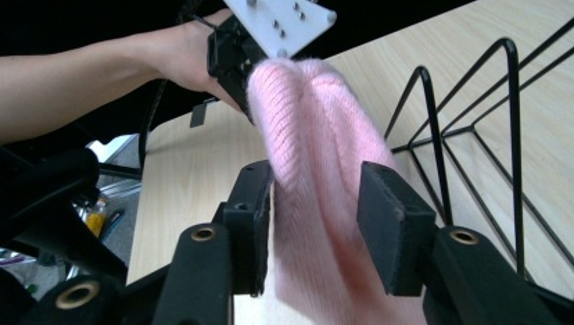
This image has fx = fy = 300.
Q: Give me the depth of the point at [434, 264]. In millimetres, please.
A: It's roughly 67 millimetres from the lens.
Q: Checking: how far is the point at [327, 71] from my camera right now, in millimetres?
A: 140 millimetres, roughly.
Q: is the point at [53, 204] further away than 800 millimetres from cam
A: No
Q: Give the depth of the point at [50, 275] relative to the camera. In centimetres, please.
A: Close to 124.6 centimetres.
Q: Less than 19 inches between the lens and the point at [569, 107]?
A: Yes
